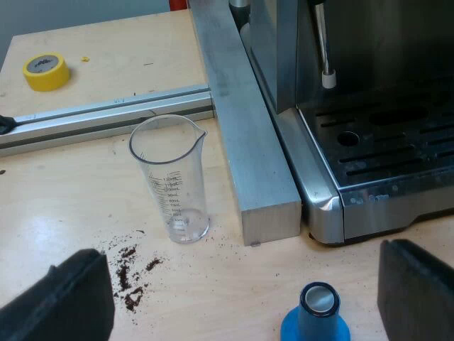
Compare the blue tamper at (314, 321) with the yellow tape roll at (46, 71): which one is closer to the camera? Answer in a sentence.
Looking at the blue tamper at (314, 321) and the yellow tape roll at (46, 71), what sits nearer the lens is the blue tamper.
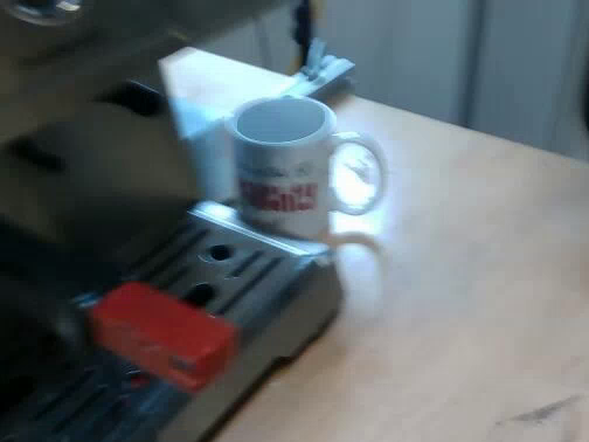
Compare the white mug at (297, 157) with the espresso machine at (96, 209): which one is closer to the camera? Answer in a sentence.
Looking at the white mug at (297, 157) and the espresso machine at (96, 209), what sits nearer the lens is the espresso machine.
